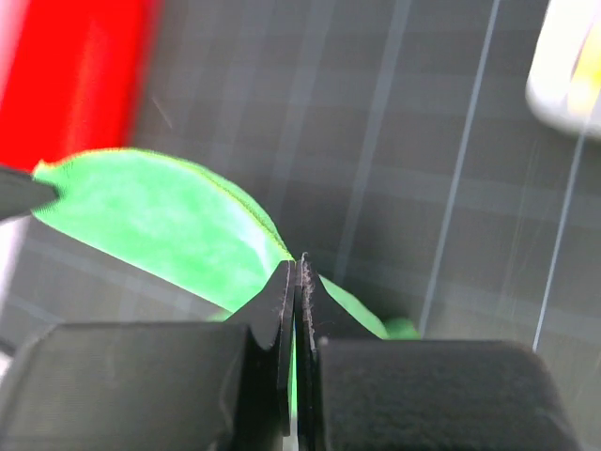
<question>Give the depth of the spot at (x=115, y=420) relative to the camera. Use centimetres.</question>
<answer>roughly 2.9 cm</answer>
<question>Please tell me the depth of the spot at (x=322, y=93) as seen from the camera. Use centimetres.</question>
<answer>roughly 49.8 cm</answer>
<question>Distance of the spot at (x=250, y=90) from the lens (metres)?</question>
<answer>roughly 0.546 m</answer>
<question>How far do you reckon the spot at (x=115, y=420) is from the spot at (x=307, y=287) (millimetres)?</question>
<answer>roughly 84 mm</answer>
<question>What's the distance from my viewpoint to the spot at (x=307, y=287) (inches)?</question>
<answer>roughly 4.4 in</answer>
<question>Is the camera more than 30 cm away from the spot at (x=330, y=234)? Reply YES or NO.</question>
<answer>YES</answer>
